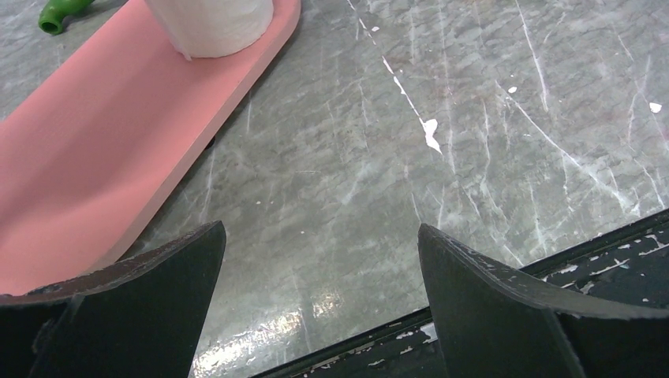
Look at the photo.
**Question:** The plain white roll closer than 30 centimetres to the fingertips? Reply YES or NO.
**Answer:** YES.

